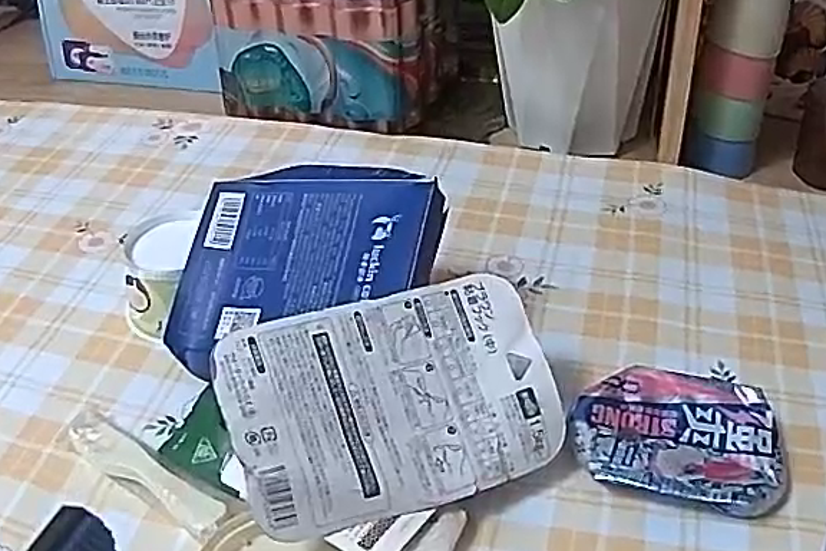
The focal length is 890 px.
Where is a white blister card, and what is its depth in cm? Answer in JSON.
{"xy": [405, 402], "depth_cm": 43.6}
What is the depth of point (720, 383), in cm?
49.3
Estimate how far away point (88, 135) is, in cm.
78.3
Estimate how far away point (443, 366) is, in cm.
45.2
